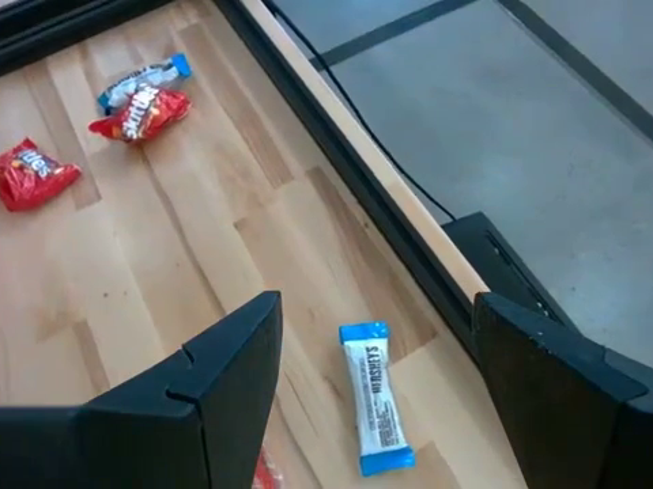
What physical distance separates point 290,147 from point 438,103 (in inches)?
46.23

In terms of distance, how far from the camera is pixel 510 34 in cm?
153.2

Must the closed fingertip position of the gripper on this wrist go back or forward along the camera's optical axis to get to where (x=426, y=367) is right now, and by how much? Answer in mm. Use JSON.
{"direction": "forward", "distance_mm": 195}

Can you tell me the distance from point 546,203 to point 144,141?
1.16m

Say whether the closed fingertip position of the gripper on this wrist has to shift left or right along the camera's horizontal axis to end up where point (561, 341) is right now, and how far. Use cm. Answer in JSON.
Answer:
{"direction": "right", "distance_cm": 2.6}

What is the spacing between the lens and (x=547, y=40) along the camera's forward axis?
1.51 m

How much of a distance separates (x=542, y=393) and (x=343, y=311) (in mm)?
252

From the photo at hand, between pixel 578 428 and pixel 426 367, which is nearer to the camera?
pixel 578 428

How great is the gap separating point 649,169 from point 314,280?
1366 mm

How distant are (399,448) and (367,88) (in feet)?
4.52

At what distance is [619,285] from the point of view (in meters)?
1.13

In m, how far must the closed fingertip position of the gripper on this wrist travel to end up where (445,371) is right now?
0.21

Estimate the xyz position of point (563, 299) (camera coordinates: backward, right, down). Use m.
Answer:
(-1.131, 0.623, 0.144)

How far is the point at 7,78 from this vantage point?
0.47 metres

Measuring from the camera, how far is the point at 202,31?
0.47 meters

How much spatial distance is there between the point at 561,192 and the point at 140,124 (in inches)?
47.82

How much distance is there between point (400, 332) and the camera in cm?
31.6

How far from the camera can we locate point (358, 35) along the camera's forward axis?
5.247 ft

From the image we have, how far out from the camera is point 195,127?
41.3 cm

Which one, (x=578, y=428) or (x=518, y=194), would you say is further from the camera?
(x=518, y=194)

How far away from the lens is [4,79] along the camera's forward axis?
18.37 inches

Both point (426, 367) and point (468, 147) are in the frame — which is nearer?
point (426, 367)

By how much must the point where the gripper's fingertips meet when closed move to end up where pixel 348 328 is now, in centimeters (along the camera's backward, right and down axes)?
(-20.0, 0.0, 4.0)

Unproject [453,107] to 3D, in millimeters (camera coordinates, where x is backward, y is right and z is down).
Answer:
(-1417, 414, -445)

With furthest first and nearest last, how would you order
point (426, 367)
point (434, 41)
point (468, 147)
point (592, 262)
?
point (434, 41) → point (468, 147) → point (592, 262) → point (426, 367)

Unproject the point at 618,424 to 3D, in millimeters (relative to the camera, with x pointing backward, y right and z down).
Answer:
(-59, 41, 25)

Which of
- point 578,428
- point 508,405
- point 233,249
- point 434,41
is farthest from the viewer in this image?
point 434,41
